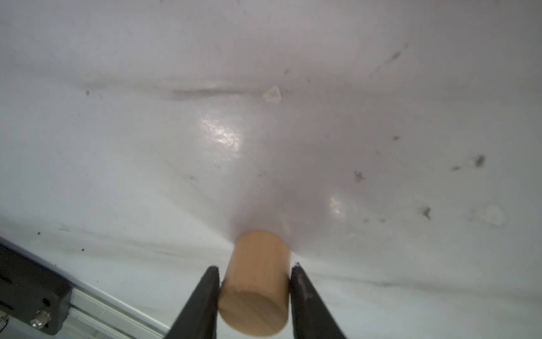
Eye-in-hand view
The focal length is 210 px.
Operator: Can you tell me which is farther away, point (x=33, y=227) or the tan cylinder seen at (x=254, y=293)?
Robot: Point (x=33, y=227) is further away.
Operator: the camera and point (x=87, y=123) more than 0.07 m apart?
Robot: Yes
